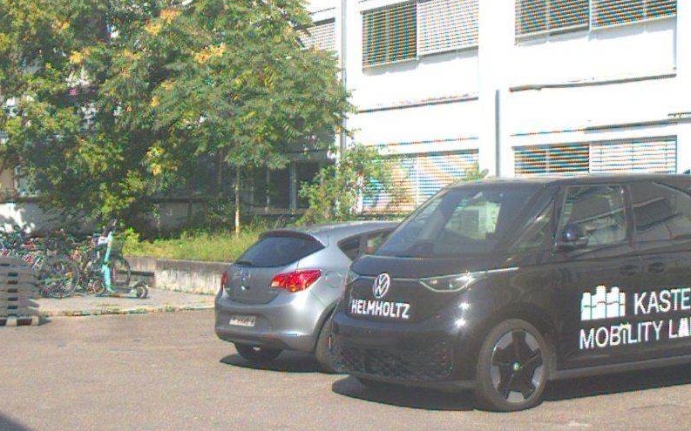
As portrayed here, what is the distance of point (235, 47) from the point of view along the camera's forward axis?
29.0 m

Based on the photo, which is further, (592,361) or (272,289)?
(272,289)

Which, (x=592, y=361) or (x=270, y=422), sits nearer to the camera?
(x=270, y=422)

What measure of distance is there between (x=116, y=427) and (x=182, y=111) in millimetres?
17447

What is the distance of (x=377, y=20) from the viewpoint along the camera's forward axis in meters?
31.7

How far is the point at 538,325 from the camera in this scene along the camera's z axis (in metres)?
11.7

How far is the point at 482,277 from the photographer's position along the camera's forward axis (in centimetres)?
1158

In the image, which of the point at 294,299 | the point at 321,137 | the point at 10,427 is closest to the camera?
the point at 10,427

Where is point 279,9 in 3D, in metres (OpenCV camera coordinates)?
(-1.43, -4.23, 30.21)

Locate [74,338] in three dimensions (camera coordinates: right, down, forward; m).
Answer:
(-3.64, 1.57, 18.78)

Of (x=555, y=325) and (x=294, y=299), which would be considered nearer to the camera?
(x=555, y=325)

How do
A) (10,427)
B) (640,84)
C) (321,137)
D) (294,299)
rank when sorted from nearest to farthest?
(10,427), (294,299), (640,84), (321,137)

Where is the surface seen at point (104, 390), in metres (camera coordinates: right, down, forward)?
(-2.17, 1.50, 12.60)

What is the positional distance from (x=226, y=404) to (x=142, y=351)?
5423 millimetres

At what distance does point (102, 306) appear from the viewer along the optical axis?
22.9m

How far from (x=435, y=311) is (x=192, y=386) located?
9.08 ft

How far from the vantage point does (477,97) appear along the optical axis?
27933 millimetres

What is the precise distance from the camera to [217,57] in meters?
28.4

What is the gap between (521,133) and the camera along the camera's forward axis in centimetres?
2681

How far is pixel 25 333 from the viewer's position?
1937 cm

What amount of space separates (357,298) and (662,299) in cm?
277

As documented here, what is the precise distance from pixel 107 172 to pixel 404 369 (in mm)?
19713

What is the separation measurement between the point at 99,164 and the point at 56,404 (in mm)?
19154
